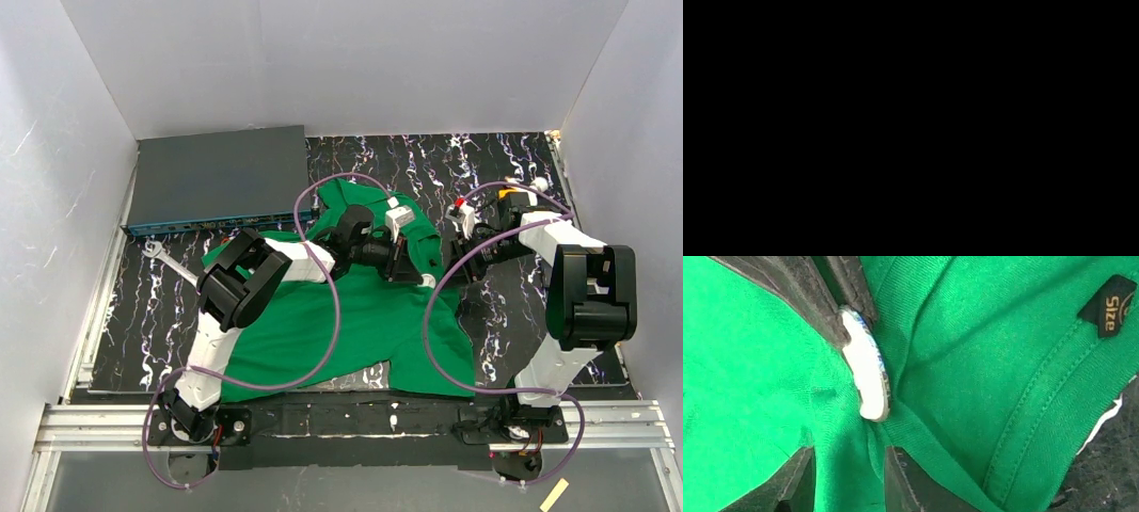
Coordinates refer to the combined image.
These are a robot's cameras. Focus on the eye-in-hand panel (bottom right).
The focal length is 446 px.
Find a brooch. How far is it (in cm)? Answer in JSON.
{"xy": [867, 377], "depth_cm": 14.8}
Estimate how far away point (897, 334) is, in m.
0.174
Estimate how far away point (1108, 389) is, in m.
0.147
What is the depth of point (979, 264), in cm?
16.4
